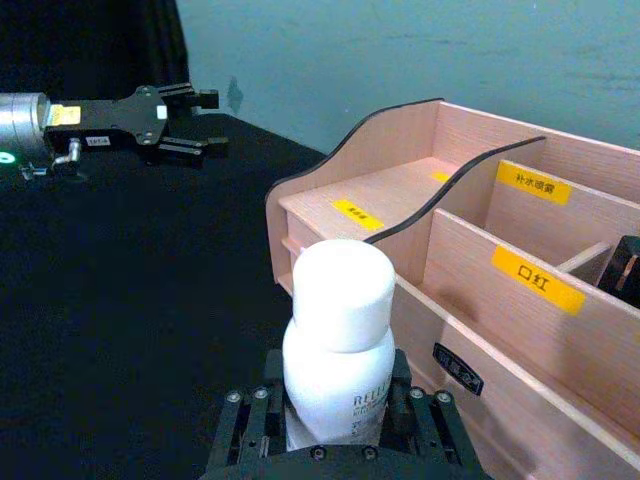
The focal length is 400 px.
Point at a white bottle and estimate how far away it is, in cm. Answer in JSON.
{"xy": [338, 349], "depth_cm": 12.3}
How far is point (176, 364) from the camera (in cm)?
28.6
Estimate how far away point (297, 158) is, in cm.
63.1
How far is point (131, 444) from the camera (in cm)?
23.6
